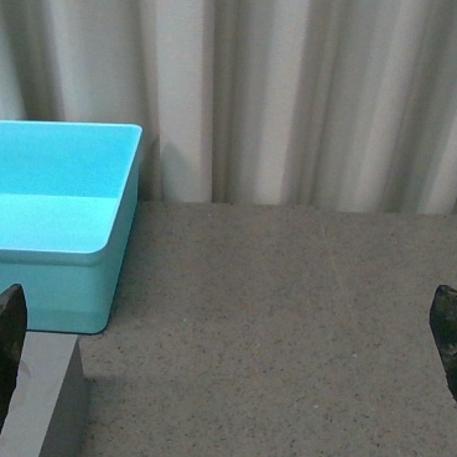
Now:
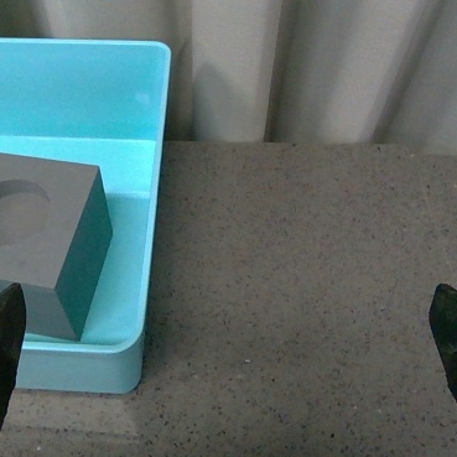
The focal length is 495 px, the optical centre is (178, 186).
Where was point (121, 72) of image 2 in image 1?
[110, 146]
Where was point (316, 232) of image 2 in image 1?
[242, 251]
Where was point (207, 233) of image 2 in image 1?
[163, 251]
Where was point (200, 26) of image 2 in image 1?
[162, 117]
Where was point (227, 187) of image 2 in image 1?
[181, 226]
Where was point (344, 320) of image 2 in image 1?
[256, 299]
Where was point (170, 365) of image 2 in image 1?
[129, 322]
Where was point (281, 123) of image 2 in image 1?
[225, 194]
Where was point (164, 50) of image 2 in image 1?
[139, 130]
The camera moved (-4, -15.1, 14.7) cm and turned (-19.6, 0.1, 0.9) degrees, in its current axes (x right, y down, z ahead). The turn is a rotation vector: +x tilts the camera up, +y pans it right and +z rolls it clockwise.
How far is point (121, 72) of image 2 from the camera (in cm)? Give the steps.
Match in image 1: (110, 146)
Lens distortion: small
Without the rotation = (110, 146) rotated by (19.6, -0.1, -0.9) degrees = (101, -35)
Shift in y = -35 − 72 = -107 px
Pixels from centre = -35 − 186 = -221 px
Depth = (focal length × move down − pixels from centre × move ahead) ÷ shift = (495 × (-15.1) − (-221) × 14.7) ÷ (-107) = (-7474.5 − (-3248.7)) ÷ (-107) = -4225.8 ÷ (-107) = 39.5 cm
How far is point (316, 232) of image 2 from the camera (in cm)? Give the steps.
Match in image 1: (242, 251)
Lens distortion: small
Without the rotation = (242, 251) rotated by (19.6, -0.1, -0.9) degrees = (242, 79)
Shift in y = 79 − 232 = -153 px
Pixels from centre = 79 − 186 = -107 px
Depth = (focal length × move down − pixels from centre × move ahead) ÷ shift = (495 × (-15.1) − (-107) × 14.7) ÷ (-153) = (-7474.5 − (-1572.9)) ÷ (-153) = -5901.6 ÷ (-153) = 38.6 cm
